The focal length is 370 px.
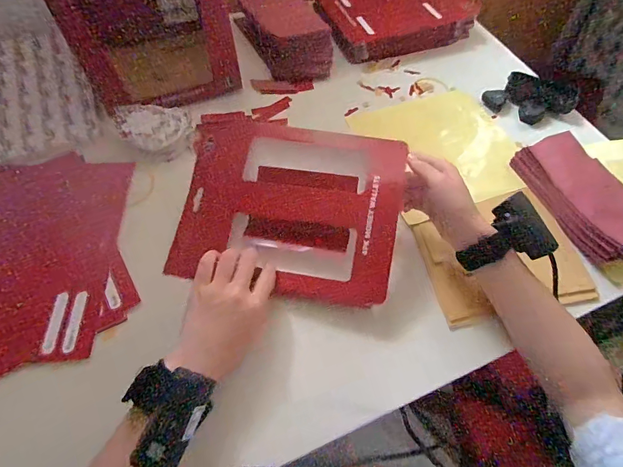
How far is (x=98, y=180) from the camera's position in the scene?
504mm

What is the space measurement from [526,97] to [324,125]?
0.344 metres

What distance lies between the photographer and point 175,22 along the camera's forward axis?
619 mm

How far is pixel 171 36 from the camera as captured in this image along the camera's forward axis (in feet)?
2.017

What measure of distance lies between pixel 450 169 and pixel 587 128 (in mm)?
370

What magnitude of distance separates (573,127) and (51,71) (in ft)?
2.722

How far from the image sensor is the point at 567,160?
1.588 feet

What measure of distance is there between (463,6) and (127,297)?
75.0 centimetres

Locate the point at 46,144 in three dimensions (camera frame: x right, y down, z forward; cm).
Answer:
(-35.7, -12.1, 52.1)

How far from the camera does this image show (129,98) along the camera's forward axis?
1.875ft

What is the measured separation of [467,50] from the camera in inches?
26.02

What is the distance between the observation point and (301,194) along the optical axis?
1.465 ft

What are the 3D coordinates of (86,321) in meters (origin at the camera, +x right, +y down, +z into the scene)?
(-0.237, 0.093, 0.405)

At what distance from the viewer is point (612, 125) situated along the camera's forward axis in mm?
1214

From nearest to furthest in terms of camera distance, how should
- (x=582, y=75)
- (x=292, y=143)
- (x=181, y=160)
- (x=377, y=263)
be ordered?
(x=377, y=263) < (x=292, y=143) < (x=181, y=160) < (x=582, y=75)

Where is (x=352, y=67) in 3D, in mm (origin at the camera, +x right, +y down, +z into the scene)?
(74, -291, 639)

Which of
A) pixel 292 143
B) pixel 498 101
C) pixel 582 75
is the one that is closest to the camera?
pixel 292 143

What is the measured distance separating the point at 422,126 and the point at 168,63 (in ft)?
1.385

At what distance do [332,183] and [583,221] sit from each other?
1.063 ft

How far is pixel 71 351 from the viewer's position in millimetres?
390

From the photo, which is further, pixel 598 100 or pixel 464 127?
pixel 598 100

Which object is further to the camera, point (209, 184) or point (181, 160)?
point (181, 160)
